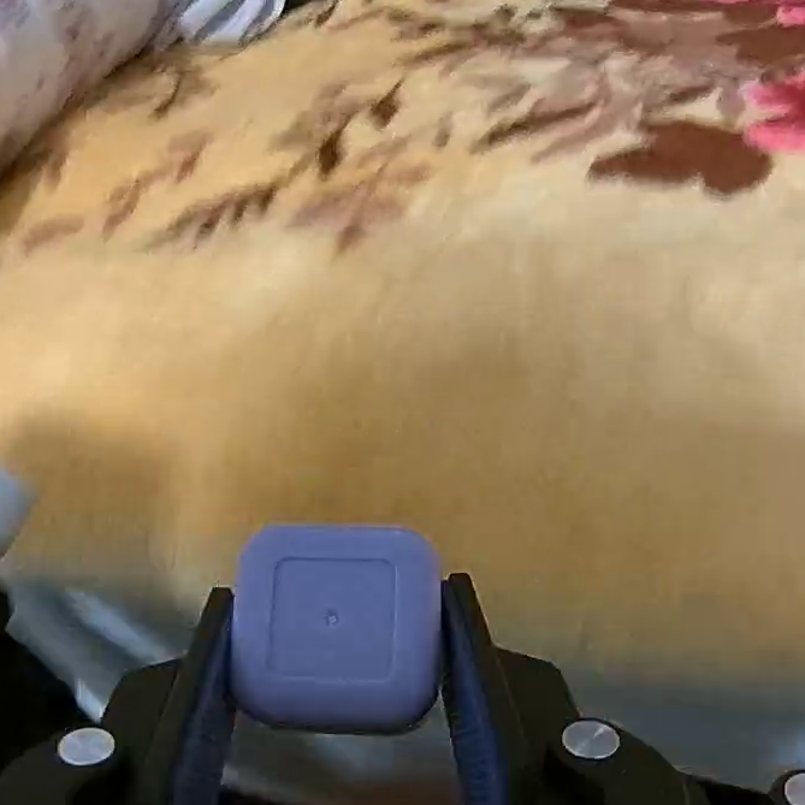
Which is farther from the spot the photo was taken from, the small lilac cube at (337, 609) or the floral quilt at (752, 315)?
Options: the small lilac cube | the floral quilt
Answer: the floral quilt
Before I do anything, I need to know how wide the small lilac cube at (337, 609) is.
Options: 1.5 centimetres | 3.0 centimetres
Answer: 3.0 centimetres
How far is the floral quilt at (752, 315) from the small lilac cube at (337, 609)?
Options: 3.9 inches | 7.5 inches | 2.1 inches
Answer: 7.5 inches
